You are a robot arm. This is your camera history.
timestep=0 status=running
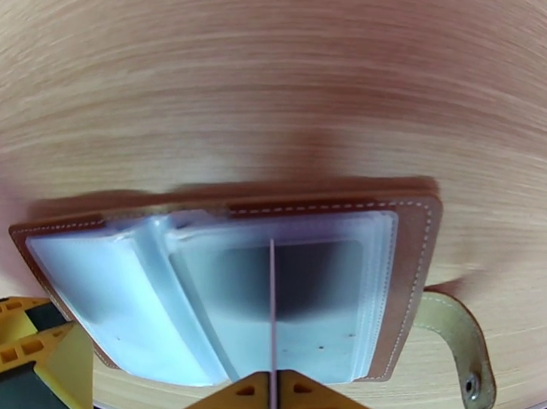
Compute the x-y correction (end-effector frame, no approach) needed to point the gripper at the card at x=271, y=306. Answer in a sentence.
The alignment correction needed for the card at x=271, y=306 in the gripper's frame is 0.2 cm left and 2.0 cm up.
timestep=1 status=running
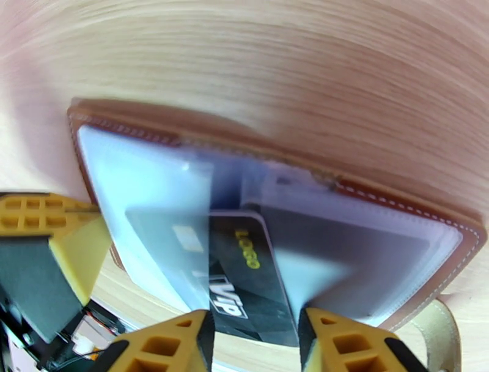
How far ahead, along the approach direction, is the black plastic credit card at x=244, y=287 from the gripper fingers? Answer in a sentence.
Along the gripper's pointing direction, the black plastic credit card at x=244, y=287 lies ahead of the fingertips by 0.6 cm.
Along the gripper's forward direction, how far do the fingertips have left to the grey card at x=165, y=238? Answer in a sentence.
The remaining forward travel before the fingers are even with the grey card at x=165, y=238 is 1.4 cm.
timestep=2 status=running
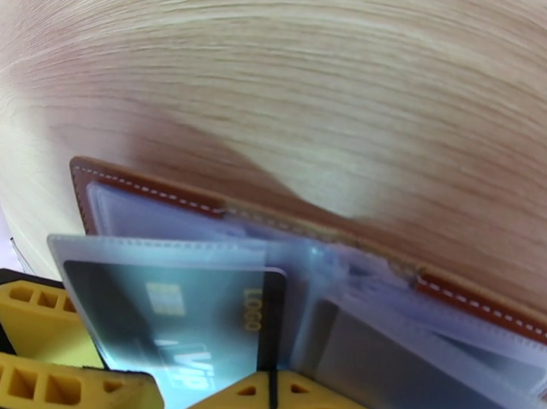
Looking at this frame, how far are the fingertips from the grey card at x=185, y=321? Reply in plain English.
Straight-line range from the fingertips to the grey card at x=185, y=321: 3.7 cm.
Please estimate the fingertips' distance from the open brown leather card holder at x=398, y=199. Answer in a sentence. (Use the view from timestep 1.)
The straight-line distance between the gripper tips and the open brown leather card holder at x=398, y=199 is 6.6 cm.
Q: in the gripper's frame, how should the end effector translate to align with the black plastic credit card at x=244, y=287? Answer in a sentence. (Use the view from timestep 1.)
In the plane at right angles to the fingers, the tool must move to align with the black plastic credit card at x=244, y=287 by 0.5 cm left and 1.3 cm up.
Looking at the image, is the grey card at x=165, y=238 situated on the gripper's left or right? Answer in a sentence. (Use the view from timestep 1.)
Relative to the end effector, the grey card at x=165, y=238 falls on the left.
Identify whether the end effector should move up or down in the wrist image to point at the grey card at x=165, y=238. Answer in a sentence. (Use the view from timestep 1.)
To face the grey card at x=165, y=238 head-on, the arm should shift in its camera frame up.
